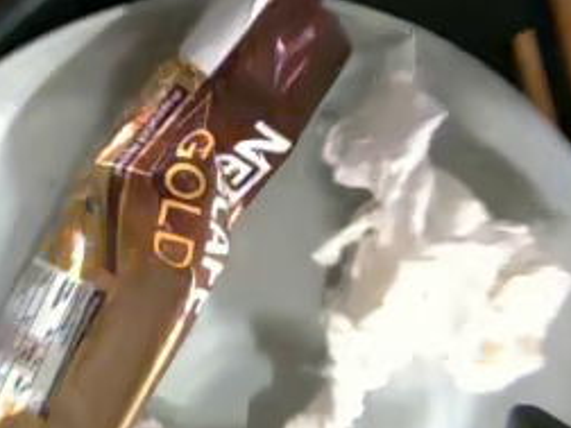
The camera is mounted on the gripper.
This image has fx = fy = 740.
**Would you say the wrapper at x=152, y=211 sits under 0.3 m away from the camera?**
yes

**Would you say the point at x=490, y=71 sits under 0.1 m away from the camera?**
no

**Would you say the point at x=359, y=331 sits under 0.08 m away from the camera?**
no

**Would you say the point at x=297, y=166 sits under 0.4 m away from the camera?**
yes

